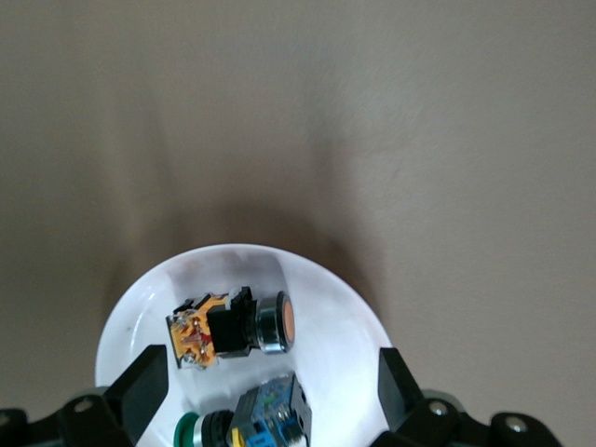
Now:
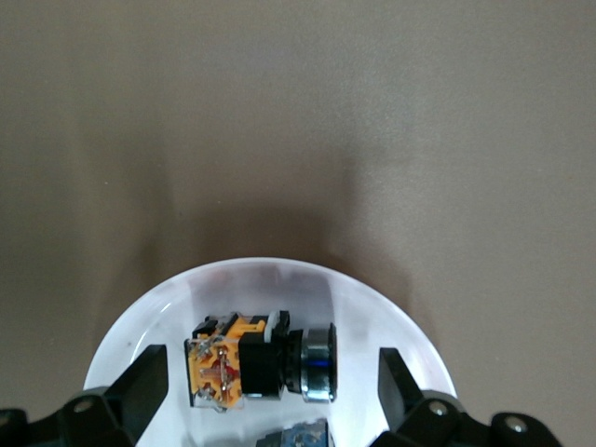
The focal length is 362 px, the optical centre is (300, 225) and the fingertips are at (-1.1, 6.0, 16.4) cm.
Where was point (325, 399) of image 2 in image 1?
[279, 350]
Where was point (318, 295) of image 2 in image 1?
[273, 272]
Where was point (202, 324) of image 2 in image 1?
[182, 304]
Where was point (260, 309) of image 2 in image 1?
[227, 288]
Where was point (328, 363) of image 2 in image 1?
[276, 321]
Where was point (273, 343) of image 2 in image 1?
[233, 310]
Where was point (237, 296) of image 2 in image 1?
[208, 279]
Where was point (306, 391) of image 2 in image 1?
[263, 345]
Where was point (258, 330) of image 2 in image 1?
[223, 302]
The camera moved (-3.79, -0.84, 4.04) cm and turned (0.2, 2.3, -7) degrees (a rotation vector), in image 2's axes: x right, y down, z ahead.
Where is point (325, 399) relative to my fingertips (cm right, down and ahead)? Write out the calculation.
In image 1: (279, 350)
Lens distortion: small
Corrected for the turn = (279, 350) rotated by (-0.2, -2.3, 7) degrees = (249, 348)
Parallax in x = 249 - 325 = -76 px
Pixels from centre = 249 - 300 = -51 px
Depth = (focal length * move right - pixels from centre * move ahead) / parallax = (362 * (-3.79) - (-51) * 4.04) / (-76) = (-1371.98 - (-206.04)) / (-76) = -1165.94 / (-76) = 15.3 cm
Right of the camera ≈ 1.1 cm
Down from the camera ≈ 7.5 cm
From the fingertips = (right, down, depth) - fingertips = (1.1, 7.5, 15.3) - (-1.1, 6.0, 16.4) = (2.2, 1.5, -1.1) cm
Would the fingertips close on that exact spot? maybe
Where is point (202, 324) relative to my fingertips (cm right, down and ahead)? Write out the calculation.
In image 1: (182, 304)
Lens distortion: small
Corrected for the turn = (182, 304) rotated by (-0.2, -2.3, 7) degrees = (157, 290)
Parallax in x = 157 - 202 = -45 px
Pixels from centre = 157 - 300 = -143 px
Depth = (focal length * move right - pixels from centre * move ahead) / parallax = (362 * (-3.79) - (-143) * 4.04) / (-45) = (-1371.98 - (-577.72)) / (-45) = -794.26 / (-45) = 17.7 cm
Right of the camera = (x - centre x) * depth / focal length = (202 - 300) * 17.7 / 362 = -4.8 cm
Down from the camera = (y - centre y) * depth / focal length = (324 - 225) * 17.7 / 362 = 4.8 cm
From the fingertips = (right, down, depth) - fingertips = (-4.8, 4.8, 17.7) - (-1.1, 6.0, 16.4) = (-3.7, -1.2, 1.3) cm
Would the fingertips close on that exact spot? maybe
